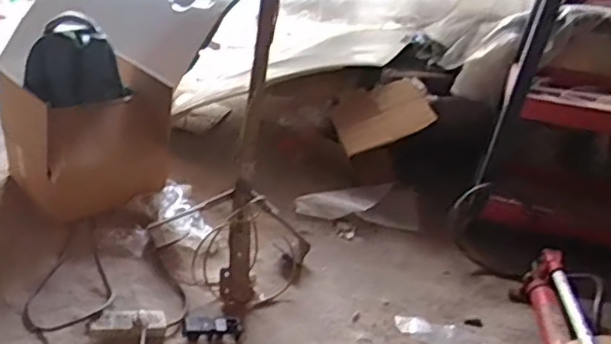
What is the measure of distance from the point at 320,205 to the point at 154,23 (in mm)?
908

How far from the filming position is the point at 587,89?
6.407 ft

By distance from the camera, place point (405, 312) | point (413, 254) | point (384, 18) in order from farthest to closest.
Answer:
point (384, 18)
point (413, 254)
point (405, 312)

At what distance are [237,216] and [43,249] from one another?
1.585ft

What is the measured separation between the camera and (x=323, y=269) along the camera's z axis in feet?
5.198

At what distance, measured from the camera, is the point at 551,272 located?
5.168 feet

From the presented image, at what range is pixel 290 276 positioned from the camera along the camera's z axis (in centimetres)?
153.1

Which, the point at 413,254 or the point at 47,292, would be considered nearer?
the point at 47,292

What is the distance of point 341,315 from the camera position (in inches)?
55.43

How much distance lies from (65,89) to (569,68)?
4.922ft

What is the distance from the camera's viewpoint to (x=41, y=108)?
4.580ft

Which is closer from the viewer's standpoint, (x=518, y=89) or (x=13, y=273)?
(x=13, y=273)

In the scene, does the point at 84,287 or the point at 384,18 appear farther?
the point at 384,18

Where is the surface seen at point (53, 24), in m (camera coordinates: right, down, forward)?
(-0.660, -0.392, 1.494)

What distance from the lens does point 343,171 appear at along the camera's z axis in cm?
206.5

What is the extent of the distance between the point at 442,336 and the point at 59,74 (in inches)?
45.43

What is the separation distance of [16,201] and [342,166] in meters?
1.062

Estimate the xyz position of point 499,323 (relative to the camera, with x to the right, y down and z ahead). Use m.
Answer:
(0.442, 0.366, 1.537)

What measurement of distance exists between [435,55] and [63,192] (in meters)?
1.507

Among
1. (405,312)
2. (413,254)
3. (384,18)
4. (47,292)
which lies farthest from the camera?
(384,18)

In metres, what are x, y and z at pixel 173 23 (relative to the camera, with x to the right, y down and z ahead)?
(-0.468, -0.516, 2.078)

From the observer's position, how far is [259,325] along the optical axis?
1.296m

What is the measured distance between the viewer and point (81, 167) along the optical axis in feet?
4.880
